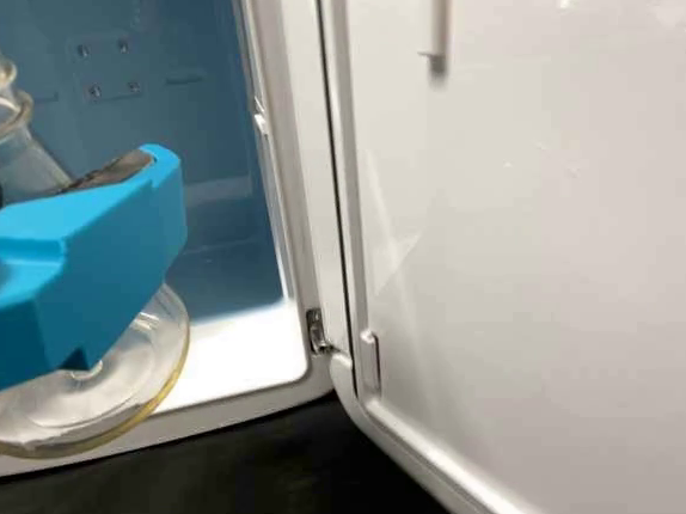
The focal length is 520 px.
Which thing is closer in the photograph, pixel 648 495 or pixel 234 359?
pixel 648 495

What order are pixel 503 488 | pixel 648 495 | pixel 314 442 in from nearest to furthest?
pixel 648 495
pixel 503 488
pixel 314 442

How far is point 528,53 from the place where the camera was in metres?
0.15

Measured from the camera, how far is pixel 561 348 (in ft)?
0.59

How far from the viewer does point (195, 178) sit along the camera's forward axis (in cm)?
47.2

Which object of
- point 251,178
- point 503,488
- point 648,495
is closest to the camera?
point 648,495

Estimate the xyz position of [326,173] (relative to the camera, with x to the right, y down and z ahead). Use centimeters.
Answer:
(-0.8, -3.9, 24.7)

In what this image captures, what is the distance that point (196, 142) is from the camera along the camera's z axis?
457 millimetres

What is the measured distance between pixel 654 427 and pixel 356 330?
14.4 cm

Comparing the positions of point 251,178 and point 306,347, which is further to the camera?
point 251,178

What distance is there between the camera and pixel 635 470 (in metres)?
0.18

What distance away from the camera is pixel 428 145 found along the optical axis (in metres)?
0.19

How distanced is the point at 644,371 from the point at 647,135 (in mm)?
70

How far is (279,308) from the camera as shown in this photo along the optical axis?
15.82 inches

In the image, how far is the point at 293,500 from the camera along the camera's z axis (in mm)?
295

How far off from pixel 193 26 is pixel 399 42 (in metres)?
0.28

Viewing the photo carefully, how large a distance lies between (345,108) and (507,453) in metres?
0.16

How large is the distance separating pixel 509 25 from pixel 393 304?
0.13 metres

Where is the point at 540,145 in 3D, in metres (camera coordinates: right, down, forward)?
(0.059, -0.033, 0.159)

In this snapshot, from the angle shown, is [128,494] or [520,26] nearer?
[520,26]

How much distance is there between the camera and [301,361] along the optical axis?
1.126 feet

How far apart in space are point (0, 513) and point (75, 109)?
29.6 centimetres

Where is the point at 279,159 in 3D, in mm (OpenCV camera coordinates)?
(-33, -50, 269)
